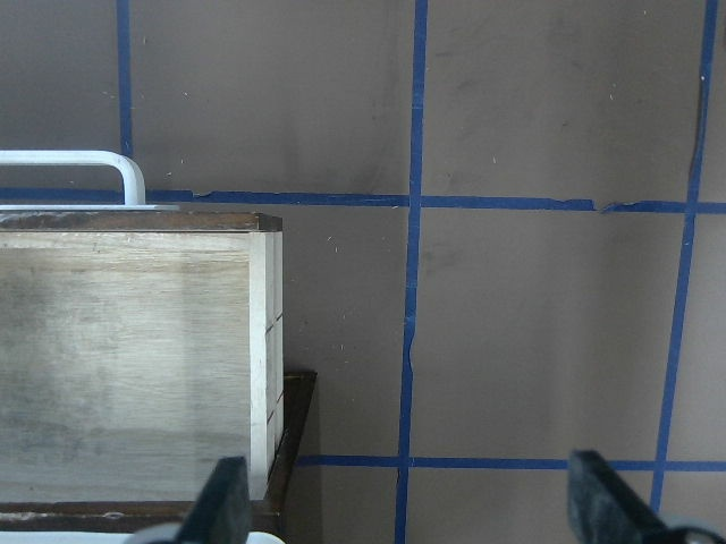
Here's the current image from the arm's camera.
> How far must the fingertips go to be at the handle? Tell me briefly.
Approximately 28 centimeters.
